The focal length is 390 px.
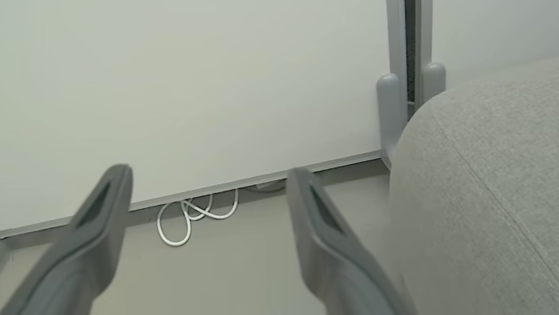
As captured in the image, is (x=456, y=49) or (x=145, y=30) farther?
(x=456, y=49)

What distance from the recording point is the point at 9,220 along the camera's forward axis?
82.2cm

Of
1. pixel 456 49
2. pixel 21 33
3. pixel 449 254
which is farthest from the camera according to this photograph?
pixel 456 49

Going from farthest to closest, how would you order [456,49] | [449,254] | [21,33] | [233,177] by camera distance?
[233,177], [456,49], [21,33], [449,254]

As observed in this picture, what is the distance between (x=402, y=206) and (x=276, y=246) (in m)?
0.350

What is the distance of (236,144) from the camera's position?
0.785m

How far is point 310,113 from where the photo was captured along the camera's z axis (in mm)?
769

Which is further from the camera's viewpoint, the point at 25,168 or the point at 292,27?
the point at 25,168

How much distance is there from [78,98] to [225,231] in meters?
0.402

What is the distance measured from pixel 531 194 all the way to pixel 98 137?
0.692 m

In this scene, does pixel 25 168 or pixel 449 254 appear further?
pixel 25 168

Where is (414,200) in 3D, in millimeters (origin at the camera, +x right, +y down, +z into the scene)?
(137, 45, 432)

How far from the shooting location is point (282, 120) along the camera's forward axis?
76.8 cm

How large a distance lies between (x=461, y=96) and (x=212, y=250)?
535mm

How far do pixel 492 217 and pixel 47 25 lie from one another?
0.681m

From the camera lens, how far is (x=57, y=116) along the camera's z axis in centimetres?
69.8

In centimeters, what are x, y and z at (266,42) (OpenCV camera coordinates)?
(-2.5, -19.9, 68.1)

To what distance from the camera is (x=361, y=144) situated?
824 mm

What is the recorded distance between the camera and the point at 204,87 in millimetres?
709

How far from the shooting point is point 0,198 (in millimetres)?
784

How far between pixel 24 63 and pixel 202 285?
52.4 centimetres

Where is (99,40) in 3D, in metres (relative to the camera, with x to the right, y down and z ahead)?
(-0.312, -0.204, 0.635)

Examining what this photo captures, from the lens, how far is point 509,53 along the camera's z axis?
2.465ft
